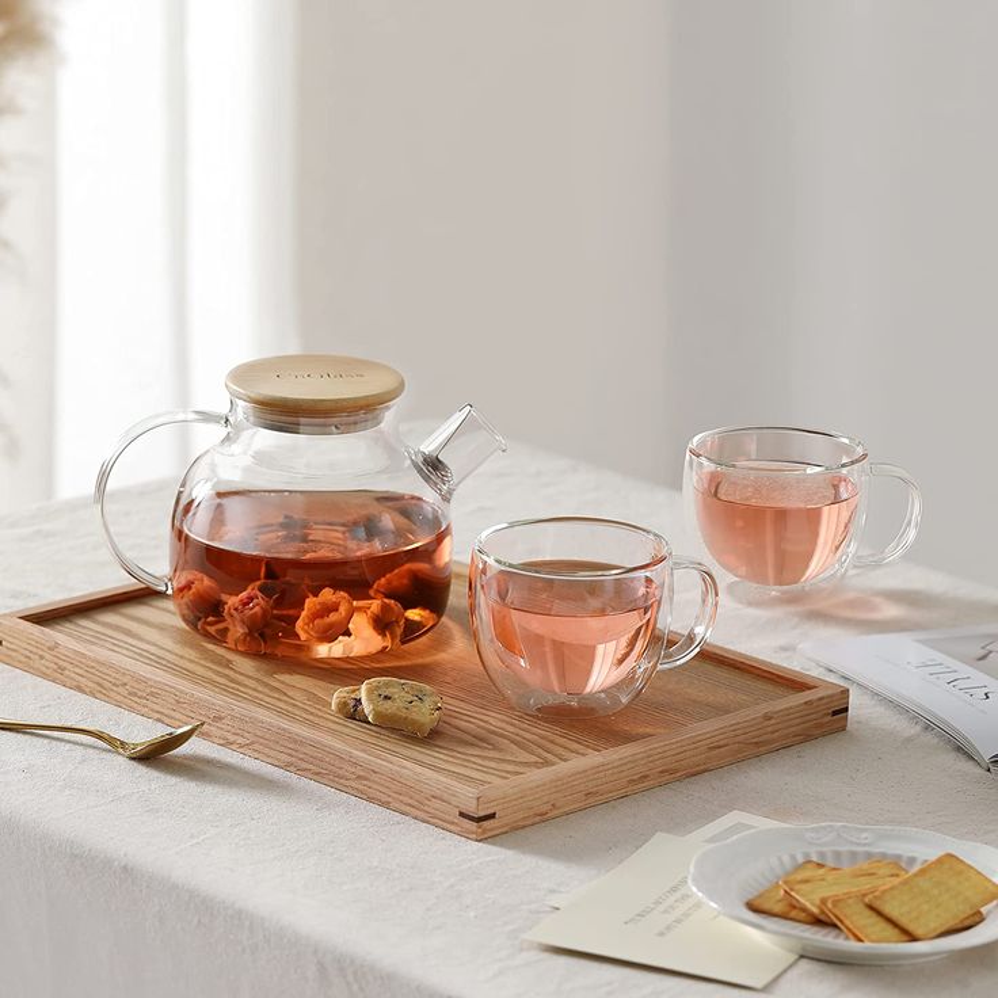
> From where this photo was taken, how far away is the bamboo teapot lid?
4.6 ft.
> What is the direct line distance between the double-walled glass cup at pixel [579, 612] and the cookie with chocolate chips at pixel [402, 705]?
0.3 ft.
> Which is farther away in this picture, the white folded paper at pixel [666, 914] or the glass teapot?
The glass teapot.
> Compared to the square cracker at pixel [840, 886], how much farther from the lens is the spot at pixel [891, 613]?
1.4 ft.
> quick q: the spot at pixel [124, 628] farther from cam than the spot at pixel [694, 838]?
Yes.
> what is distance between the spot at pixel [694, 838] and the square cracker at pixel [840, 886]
0.3 ft.
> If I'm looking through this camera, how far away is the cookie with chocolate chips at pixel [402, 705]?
4.3 ft.
